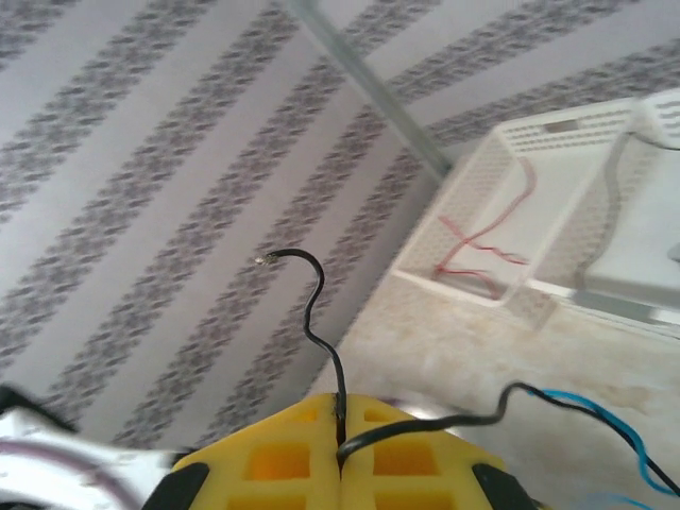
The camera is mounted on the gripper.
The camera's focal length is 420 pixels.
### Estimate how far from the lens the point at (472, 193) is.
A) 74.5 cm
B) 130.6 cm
A) 74.5 cm

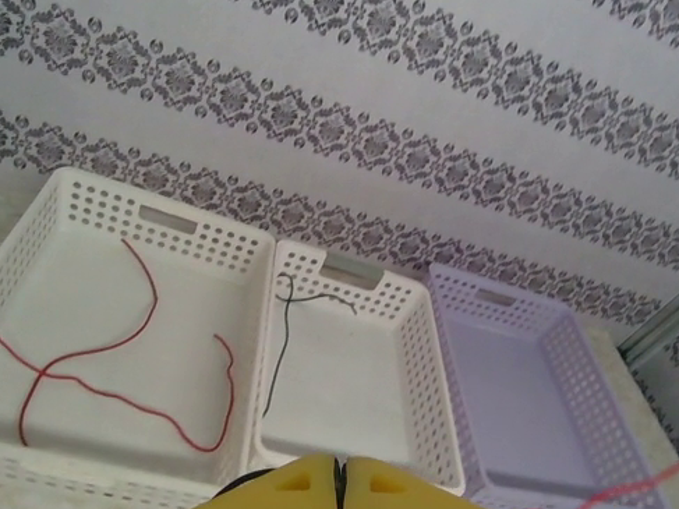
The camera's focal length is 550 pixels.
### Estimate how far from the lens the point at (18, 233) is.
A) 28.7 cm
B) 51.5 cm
B) 51.5 cm

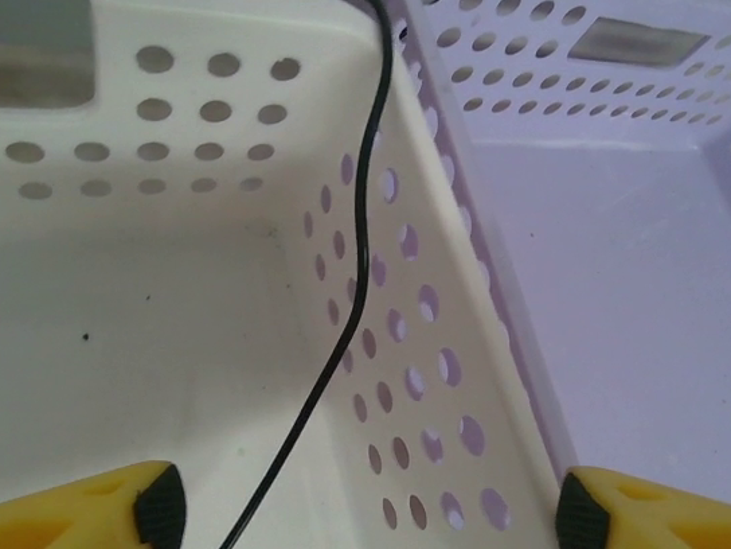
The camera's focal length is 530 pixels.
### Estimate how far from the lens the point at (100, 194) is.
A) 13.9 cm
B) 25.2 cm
A) 13.9 cm

